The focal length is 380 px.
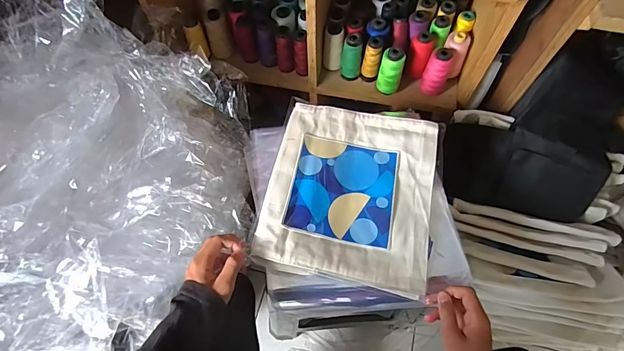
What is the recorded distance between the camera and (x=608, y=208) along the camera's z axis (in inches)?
29.12

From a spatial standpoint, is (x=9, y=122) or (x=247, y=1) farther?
(x=247, y=1)

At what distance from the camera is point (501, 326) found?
80.5 centimetres

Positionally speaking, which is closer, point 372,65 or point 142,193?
point 142,193

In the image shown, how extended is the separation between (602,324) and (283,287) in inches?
23.97

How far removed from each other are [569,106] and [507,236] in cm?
28.7

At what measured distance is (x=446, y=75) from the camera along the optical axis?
79.6cm

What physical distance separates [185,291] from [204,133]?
0.299 meters

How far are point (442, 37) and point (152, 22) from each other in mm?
617

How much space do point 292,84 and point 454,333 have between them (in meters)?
0.635

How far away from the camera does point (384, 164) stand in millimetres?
591

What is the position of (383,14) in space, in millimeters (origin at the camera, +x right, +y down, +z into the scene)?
(159, -358, 825)

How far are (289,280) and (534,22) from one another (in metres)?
0.665

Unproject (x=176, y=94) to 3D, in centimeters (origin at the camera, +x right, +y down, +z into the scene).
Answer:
(-25.1, -15.1, 69.4)

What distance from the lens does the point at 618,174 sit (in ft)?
2.423

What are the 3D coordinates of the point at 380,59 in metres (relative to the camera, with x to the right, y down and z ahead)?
(0.146, -0.247, 0.796)

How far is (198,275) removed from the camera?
0.471 metres

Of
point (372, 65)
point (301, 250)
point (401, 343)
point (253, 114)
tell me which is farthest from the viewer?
point (253, 114)

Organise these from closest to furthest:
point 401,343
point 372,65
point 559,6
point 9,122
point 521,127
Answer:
1. point 9,122
2. point 559,6
3. point 521,127
4. point 372,65
5. point 401,343

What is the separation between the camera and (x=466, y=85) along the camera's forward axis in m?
0.799

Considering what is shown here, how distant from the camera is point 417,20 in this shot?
0.797m

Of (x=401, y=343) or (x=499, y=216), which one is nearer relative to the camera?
(x=499, y=216)

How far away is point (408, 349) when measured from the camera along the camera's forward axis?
0.955m
